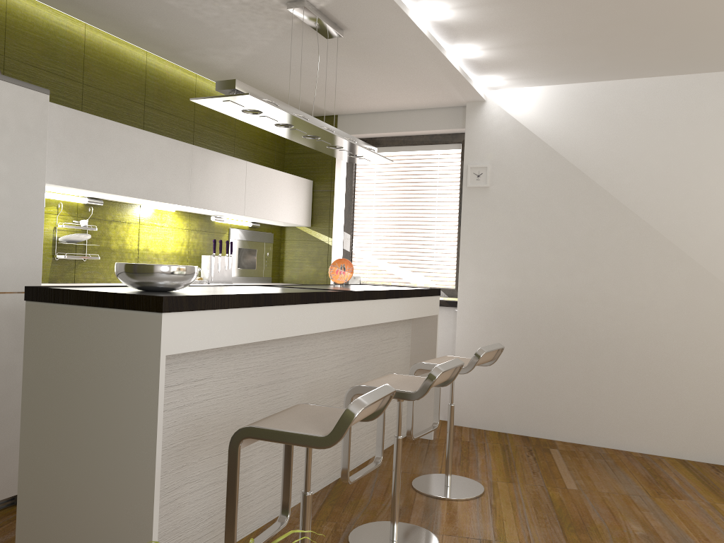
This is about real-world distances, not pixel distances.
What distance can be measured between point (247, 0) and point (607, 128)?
2.83 m

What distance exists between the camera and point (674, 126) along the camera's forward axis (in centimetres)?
453

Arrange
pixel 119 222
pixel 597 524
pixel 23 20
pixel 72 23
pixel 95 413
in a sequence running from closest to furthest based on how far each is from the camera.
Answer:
pixel 95 413
pixel 597 524
pixel 23 20
pixel 72 23
pixel 119 222

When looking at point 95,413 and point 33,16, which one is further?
point 33,16

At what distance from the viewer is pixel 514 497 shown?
11.6 ft

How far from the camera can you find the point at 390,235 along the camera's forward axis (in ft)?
18.9

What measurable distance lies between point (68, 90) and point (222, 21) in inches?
40.8

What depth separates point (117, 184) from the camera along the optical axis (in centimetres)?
375

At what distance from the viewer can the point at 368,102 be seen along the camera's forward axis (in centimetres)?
530

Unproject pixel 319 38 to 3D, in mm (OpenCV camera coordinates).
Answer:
(-260, -1441, 3878)

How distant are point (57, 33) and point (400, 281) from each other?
10.9 ft

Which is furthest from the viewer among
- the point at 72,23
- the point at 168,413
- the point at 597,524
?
the point at 72,23

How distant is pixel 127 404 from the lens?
6.88 feet

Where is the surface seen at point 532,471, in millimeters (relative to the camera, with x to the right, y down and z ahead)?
(1097, 1288, 4030)

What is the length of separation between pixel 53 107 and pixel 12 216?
0.69 m

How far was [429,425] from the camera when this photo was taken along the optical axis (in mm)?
4700

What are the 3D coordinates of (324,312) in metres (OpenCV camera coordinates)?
(-0.18, 0.20, 3.05)

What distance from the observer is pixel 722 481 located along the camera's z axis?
158 inches

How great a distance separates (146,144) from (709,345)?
4050mm

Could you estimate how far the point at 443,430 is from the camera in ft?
16.4

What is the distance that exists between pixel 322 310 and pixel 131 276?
98 cm

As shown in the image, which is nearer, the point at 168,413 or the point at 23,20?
the point at 168,413

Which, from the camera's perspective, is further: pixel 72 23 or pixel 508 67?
pixel 508 67
